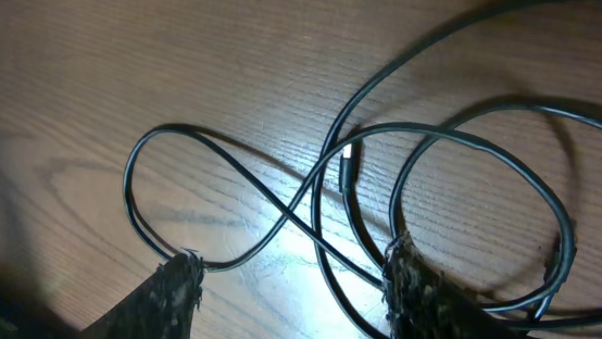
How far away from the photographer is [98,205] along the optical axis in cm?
29.2

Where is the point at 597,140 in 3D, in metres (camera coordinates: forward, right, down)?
(0.171, 0.139, -0.014)

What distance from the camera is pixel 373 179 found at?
0.210 metres

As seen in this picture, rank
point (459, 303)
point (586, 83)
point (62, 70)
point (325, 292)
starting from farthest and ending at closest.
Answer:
1. point (62, 70)
2. point (325, 292)
3. point (586, 83)
4. point (459, 303)

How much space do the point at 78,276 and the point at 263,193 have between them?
8.77 inches

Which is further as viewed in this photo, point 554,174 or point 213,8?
point 213,8

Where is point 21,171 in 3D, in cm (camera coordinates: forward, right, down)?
(31.3, -26.0, 0.2)

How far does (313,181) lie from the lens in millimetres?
221

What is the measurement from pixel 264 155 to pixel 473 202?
0.408ft

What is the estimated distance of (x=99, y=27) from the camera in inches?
9.62

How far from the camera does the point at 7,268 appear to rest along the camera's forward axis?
36.2 cm

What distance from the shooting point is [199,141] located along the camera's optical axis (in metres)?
0.242

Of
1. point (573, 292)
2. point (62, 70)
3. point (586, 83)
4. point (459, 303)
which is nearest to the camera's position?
point (459, 303)

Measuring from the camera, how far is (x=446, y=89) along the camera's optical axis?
0.185 meters

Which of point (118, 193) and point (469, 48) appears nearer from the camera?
point (469, 48)

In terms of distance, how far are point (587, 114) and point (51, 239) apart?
1.352ft

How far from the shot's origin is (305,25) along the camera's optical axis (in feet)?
0.652

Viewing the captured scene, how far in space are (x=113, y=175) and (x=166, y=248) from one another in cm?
7.3

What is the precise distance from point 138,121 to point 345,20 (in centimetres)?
16.4

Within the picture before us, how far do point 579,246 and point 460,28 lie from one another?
12.5 centimetres

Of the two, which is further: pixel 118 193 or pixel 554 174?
pixel 118 193

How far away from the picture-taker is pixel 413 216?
8.19 inches

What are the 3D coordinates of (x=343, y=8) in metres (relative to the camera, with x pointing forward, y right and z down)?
(0.190, 0.023, -0.088)
